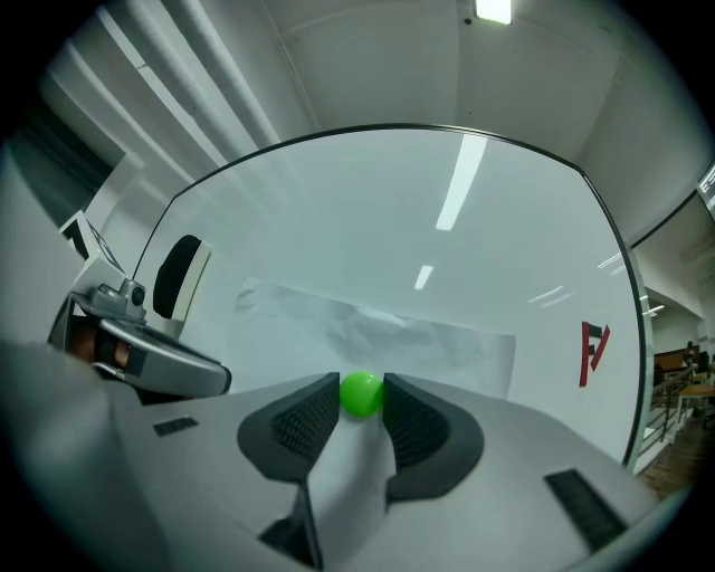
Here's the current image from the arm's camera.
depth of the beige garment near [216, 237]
I'd need a view that shows the beige garment, and this one doesn't.
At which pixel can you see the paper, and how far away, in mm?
[369, 331], 115 millimeters
